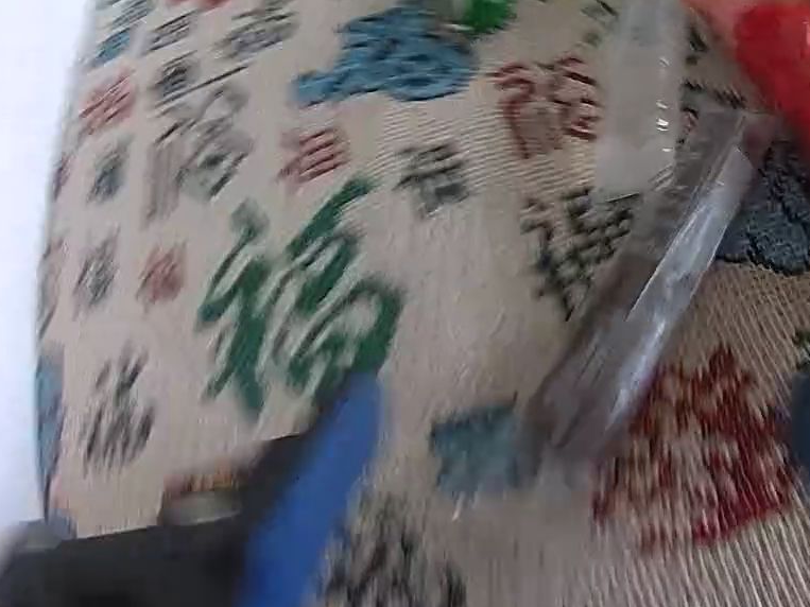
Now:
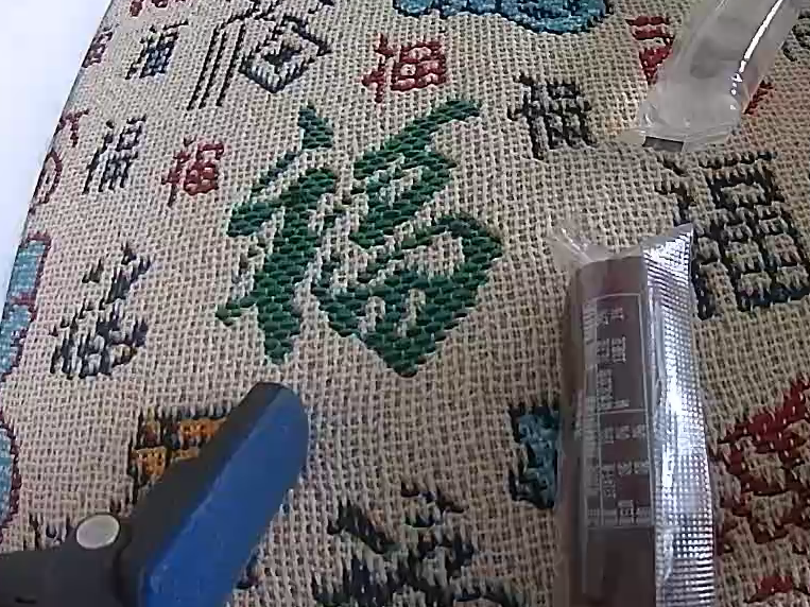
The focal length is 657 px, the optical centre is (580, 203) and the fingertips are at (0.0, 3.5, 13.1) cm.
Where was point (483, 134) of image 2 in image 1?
[381, 205]
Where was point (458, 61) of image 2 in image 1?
[353, 142]
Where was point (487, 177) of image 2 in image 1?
[388, 242]
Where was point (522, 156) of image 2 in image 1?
[413, 219]
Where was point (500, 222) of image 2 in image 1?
[402, 278]
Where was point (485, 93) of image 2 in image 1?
[378, 168]
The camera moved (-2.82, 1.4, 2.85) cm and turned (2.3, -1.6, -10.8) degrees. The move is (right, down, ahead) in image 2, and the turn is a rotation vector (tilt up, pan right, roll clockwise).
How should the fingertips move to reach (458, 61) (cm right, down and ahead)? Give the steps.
Match in image 1: (353, 142)
Lens distortion: too large to triangulate
Depth by eye ≈ 16.5 cm
Right of the camera ≈ -3.2 cm
Down from the camera ≈ -3.7 cm
From the fingertips = (right, down, depth) - fingertips = (-3.2, -3.7, 16.5) - (0.0, 3.5, 13.1) = (-3.2, -7.2, 3.4) cm
Between the fingers? no
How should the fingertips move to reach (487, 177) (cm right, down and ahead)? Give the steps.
Match in image 1: (388, 242)
Lens distortion: too large to triangulate
Depth by eye ≈ 14.2 cm
Right of the camera = (x - centre x) * depth / focal length = (487 - 580) * 14.2 / 657 = -2.0 cm
Down from the camera = (y - centre y) * depth / focal length = (177 - 203) * 14.2 / 657 = -0.6 cm
From the fingertips = (right, down, depth) - fingertips = (-2.0, -0.6, 14.2) - (0.0, 3.5, 13.1) = (-2.0, -4.1, 1.1) cm
Between the fingers? no
